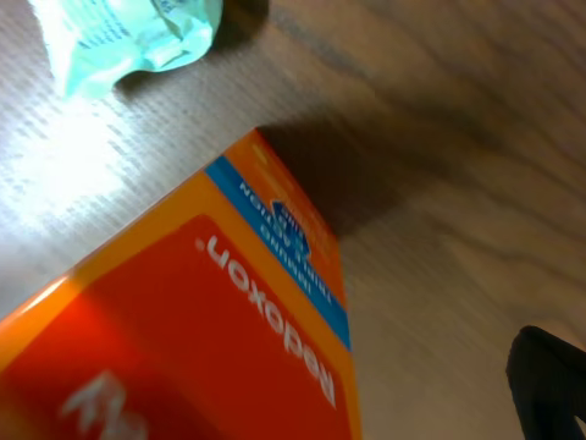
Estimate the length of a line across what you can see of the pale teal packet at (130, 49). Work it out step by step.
True span ≈ 5.9 cm
Endpoints: (48, 49), (208, 49)
Apparent span = 208 − 48 = 160 px
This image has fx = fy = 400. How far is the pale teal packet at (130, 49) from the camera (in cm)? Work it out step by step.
Distance = focal length × true span ÷ apparent span = 400 × 5.9 ÷ 160 = 14.8 cm
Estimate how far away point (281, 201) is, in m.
0.149
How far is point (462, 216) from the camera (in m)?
0.187
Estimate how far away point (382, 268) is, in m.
0.198
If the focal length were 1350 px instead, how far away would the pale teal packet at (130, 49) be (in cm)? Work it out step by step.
Distance = focal length × true span ÷ apparent span = 1350 × 5.9 ÷ 160 = 49.8 cm
